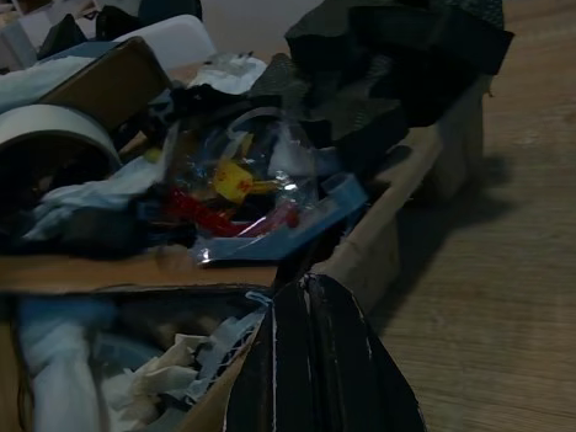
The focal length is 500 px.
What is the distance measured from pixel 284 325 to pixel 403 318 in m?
0.145

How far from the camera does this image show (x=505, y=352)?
0.627ft

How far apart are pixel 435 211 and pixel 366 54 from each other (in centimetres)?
9.0

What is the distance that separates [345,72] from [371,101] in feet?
0.089

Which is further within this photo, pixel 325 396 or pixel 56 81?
pixel 56 81

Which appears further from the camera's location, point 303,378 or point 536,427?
point 536,427

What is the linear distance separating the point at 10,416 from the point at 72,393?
0.023m

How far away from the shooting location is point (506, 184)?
0.274 meters

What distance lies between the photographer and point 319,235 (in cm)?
20.9

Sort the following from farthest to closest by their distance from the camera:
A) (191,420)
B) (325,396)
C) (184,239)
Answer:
(184,239), (191,420), (325,396)

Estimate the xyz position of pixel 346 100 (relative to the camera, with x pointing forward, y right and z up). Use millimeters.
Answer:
(230, 27, 53)

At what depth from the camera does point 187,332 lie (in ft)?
0.651

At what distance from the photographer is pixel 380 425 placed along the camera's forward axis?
0.067 metres

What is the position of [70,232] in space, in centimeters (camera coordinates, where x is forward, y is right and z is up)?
(22.6, -10.1, -0.7)

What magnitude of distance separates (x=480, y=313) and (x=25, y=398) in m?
0.181

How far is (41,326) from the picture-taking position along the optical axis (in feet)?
0.651

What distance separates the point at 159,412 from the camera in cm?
17.1

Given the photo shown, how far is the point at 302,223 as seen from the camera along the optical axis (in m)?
0.207

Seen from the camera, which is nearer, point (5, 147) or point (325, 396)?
point (325, 396)

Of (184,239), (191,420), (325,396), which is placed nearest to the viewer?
(325,396)

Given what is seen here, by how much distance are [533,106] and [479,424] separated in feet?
0.768

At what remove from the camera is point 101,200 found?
0.237 m

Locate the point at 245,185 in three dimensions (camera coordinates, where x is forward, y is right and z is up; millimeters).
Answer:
(242, -21, 15)
